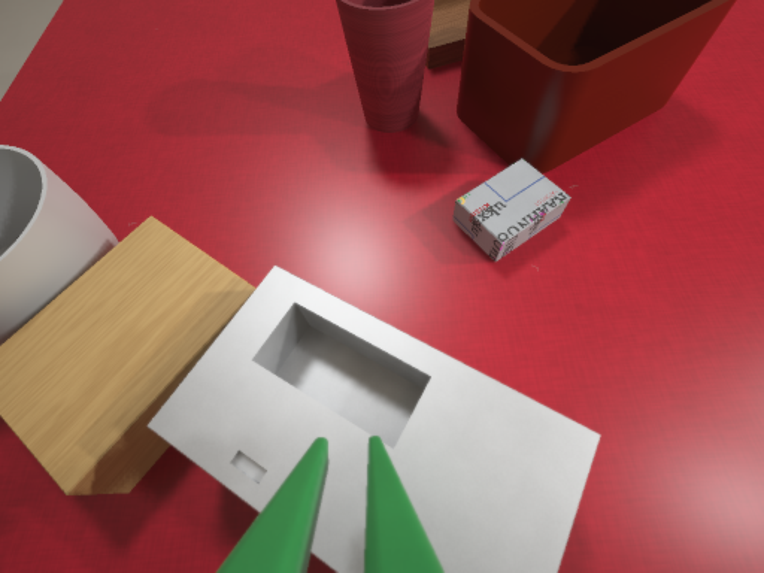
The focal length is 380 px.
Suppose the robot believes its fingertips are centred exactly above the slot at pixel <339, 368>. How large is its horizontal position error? 40 millimeters.
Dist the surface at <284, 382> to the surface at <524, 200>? 205 millimeters.
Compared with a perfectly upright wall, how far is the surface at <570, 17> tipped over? 0 deg.
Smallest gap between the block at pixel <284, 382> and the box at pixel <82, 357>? 17 millimeters.
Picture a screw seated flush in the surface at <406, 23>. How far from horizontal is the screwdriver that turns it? 6 deg.
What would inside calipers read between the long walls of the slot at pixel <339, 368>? 35 millimeters.
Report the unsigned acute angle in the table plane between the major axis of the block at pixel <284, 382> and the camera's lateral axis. 30 deg.
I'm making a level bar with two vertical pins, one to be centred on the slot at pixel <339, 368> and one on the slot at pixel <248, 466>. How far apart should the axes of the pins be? 54 millimeters.
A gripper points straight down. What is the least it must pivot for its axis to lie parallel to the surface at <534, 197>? 90 deg.
